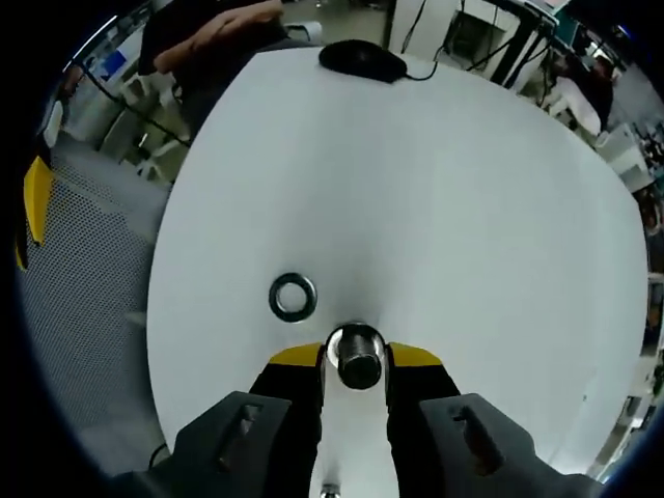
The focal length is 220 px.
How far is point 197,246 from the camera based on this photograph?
0.165m

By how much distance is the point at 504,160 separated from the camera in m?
0.185

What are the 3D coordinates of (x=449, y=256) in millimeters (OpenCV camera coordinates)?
(83, 7, 163)

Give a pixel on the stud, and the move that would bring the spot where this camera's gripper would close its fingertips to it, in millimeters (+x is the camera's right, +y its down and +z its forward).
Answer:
(356, 356), offset (-7, -9, -42)

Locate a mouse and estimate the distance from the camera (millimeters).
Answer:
(362,60), 189 millimeters

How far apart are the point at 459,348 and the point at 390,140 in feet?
0.632

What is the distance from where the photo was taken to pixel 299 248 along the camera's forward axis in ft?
0.541

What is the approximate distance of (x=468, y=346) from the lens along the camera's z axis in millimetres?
148

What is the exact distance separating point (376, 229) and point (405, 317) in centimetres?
7.1

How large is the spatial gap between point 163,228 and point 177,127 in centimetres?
152.7

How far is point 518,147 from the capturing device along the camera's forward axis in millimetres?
191

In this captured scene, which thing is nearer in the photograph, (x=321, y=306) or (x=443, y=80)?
(x=321, y=306)

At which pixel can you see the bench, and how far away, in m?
(446, 208), 0.172 m

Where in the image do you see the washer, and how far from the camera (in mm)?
(292, 297), 157 mm

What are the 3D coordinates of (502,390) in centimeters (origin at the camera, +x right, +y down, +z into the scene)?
(15.0, 13.8, 13.7)

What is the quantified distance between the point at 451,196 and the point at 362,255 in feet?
0.315

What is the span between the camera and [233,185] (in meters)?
0.177

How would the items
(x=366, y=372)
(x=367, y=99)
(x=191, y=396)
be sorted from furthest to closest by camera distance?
(x=367, y=99), (x=191, y=396), (x=366, y=372)

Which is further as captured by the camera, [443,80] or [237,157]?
[443,80]

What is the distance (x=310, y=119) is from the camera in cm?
19.2

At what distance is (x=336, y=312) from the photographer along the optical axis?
0.155 m
